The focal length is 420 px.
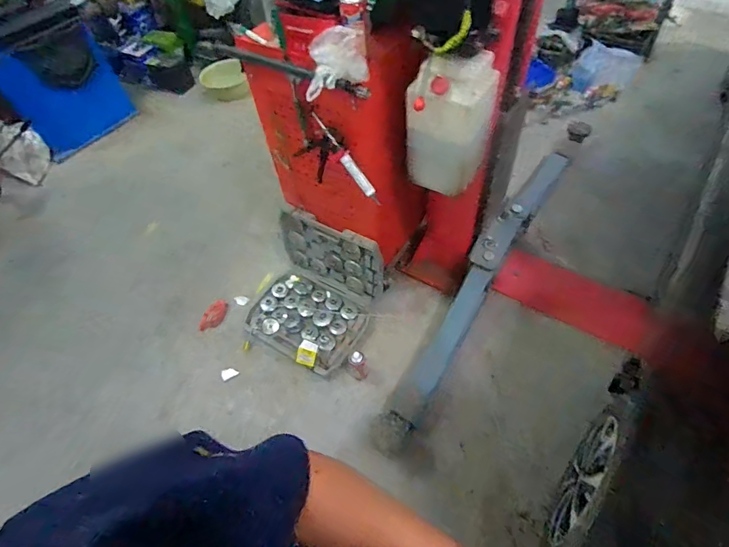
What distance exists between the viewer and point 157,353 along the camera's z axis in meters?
1.911

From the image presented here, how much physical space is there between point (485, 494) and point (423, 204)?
1.073 meters

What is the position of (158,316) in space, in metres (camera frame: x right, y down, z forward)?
(-0.974, 0.203, 1.973)

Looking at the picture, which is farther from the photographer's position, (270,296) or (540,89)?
(540,89)

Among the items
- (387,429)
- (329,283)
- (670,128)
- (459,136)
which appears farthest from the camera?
(670,128)

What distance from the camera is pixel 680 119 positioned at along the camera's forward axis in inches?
89.54

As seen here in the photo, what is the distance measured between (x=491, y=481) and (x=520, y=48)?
4.581 feet

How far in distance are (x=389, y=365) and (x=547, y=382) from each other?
595 millimetres

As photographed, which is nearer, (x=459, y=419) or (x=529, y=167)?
(x=459, y=419)

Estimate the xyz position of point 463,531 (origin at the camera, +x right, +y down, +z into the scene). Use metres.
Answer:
(0.326, 0.848, 1.372)

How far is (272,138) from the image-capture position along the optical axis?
4.858 feet

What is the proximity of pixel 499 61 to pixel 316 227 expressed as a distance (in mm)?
917

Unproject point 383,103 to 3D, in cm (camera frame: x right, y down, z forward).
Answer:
(6.1, -53.6, 131.5)

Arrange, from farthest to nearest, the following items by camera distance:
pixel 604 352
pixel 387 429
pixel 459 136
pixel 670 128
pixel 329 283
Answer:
pixel 670 128 → pixel 329 283 → pixel 604 352 → pixel 387 429 → pixel 459 136

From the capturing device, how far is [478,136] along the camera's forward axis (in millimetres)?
1144

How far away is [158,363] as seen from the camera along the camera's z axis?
1901 mm

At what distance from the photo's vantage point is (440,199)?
6.051 feet

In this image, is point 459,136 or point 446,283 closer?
point 459,136

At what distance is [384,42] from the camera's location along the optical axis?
1.182 m

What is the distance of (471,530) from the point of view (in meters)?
1.371

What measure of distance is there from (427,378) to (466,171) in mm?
745

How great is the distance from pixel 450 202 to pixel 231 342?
1.169 meters

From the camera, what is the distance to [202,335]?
6.266 ft
